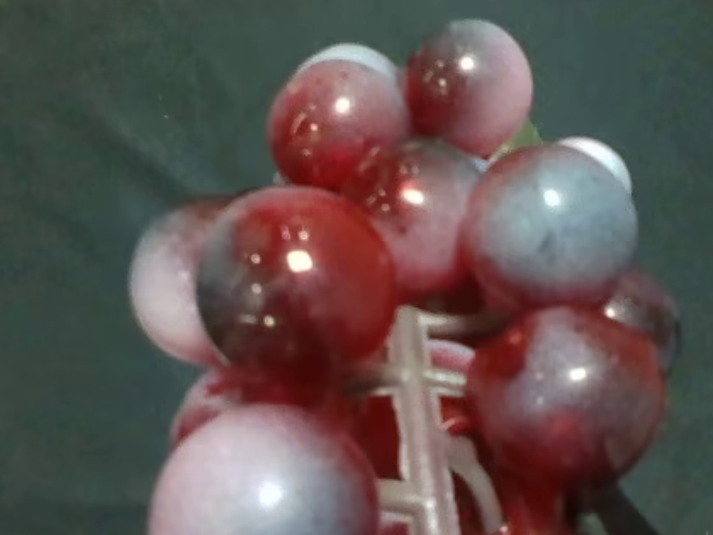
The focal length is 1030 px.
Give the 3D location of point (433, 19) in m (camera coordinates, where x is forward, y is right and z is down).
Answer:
(0.412, 0.031, -0.099)

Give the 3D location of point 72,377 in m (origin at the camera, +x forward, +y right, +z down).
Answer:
(0.406, -0.108, 0.042)

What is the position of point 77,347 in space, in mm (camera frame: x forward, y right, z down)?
(407, -107, 31)

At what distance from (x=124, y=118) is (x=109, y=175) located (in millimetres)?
23

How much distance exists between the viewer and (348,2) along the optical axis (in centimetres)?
41.4

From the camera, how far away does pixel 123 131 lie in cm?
41.1

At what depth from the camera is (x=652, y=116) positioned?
0.408 metres

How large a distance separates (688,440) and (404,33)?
197 millimetres

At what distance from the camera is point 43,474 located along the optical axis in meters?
0.404

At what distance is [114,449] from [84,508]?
25mm

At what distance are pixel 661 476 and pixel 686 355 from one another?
48 millimetres

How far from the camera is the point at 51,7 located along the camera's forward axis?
414 mm

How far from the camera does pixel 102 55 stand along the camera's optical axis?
0.413 meters

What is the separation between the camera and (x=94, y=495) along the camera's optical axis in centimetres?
40.3

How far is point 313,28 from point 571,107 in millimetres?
107

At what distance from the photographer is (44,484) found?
15.90 inches

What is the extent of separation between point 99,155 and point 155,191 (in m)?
0.025

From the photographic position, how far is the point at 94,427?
40.5 cm
